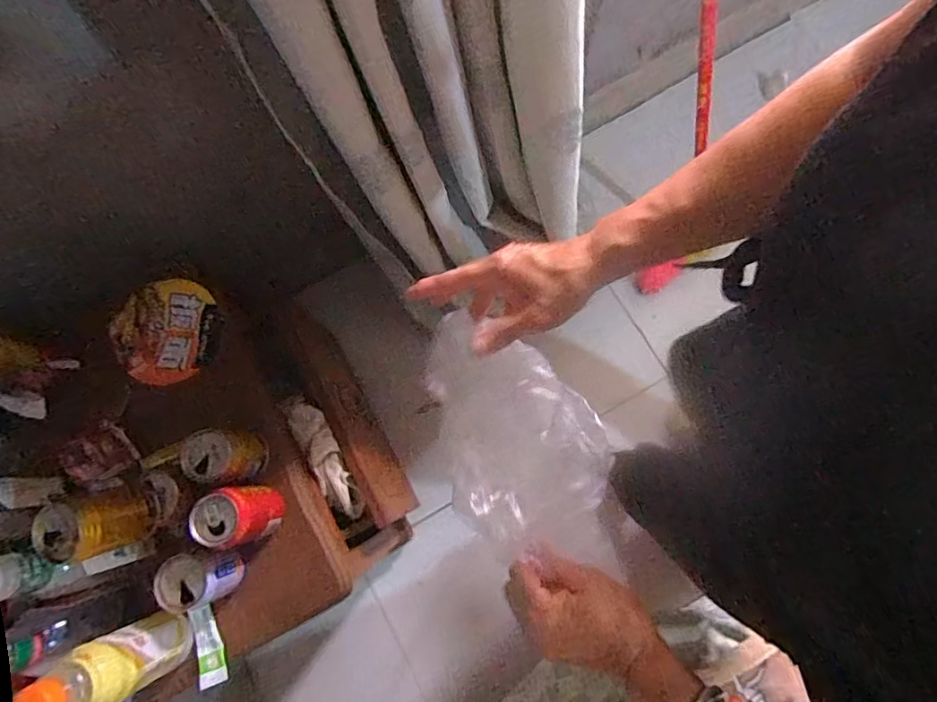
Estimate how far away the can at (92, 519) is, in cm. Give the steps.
Edge pixels: (30, 539), (154, 509)
Actual size ≈ 13.6 cm
Size in the image = √((154 − 30)² + (539 − 509)²) = 128 px
Focal length ≈ 520 px
Depth = focal length × actual size ÷ size in the image = 520 × 13.6 ÷ 128 = 55.2 cm
